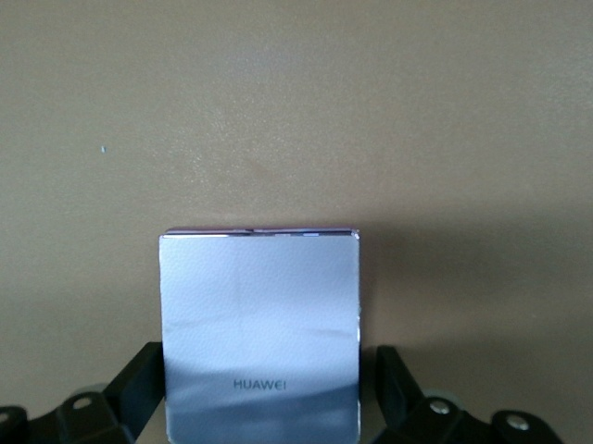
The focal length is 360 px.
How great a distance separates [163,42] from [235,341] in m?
0.123

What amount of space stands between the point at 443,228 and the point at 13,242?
183mm

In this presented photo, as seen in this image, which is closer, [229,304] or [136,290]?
[229,304]

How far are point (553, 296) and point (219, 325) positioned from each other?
0.127 meters

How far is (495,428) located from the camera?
0.094m

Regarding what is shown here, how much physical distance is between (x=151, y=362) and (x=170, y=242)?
0.046 metres

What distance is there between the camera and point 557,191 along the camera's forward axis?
0.134 m

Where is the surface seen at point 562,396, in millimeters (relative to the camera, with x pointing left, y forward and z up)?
(-102, 137, -67)

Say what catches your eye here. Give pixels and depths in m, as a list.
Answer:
- phone (258,323): 0.130 m

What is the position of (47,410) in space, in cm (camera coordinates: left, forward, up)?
(11.2, 15.8, -8.3)

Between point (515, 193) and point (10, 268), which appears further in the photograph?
point (10, 268)

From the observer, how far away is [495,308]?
13.8 centimetres

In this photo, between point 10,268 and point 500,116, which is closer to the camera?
point 500,116

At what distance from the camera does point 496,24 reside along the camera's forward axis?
0.438 ft

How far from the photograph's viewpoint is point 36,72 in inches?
5.98

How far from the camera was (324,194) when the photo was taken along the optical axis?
142mm

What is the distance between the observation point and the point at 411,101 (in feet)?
0.452

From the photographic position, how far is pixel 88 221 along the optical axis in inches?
6.00
